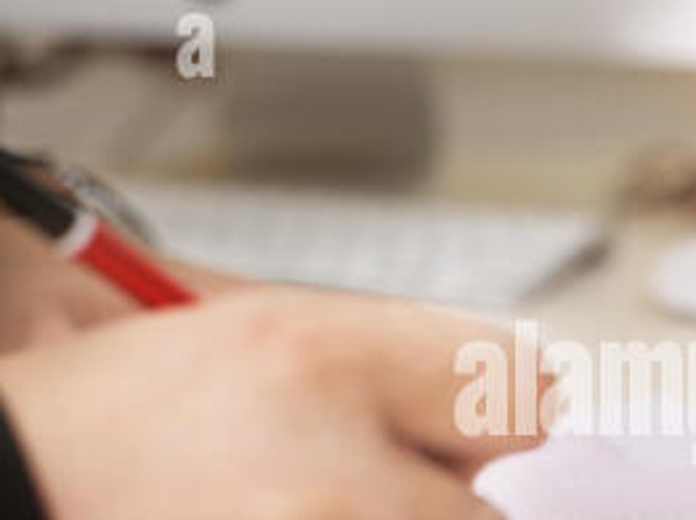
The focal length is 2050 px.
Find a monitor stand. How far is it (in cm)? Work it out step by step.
Position in the image: (328, 120)
Edge pixels: (221, 112), (434, 128)
Apparent size = √((434 − 221)² + (128 − 112)²) = 214 px
Actual size ≈ 15.2 cm
Distance = focal length × actual size / apparent size = 2050 × 15.2 / 214 = 145.6 cm
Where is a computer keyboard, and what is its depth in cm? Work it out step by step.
Position in the image: (370, 242)
Edge pixels: (126, 195), (593, 253)
Apparent size = √((593 − 126)² + (253 − 195)²) = 471 px
Actual size ≈ 27.9 cm
Distance = focal length × actual size / apparent size = 2050 × 27.9 / 471 = 121.4 cm
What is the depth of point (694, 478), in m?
0.916
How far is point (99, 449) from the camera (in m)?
0.713
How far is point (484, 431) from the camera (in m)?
0.738
